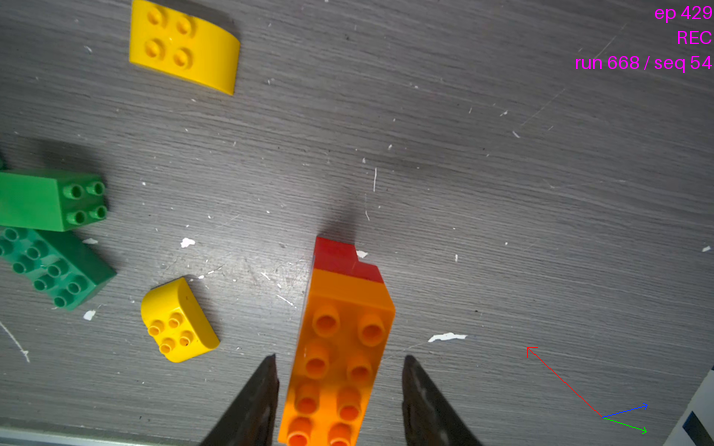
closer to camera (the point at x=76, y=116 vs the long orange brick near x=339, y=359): The long orange brick near x=339, y=359
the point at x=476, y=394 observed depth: 233 millimetres
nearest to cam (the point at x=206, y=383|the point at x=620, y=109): The point at x=620, y=109
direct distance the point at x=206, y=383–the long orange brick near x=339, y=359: 194 millimetres
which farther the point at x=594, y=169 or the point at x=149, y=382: The point at x=149, y=382
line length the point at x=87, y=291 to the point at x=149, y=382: 97 millimetres
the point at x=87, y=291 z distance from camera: 178 millimetres
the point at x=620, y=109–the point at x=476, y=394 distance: 242 millimetres
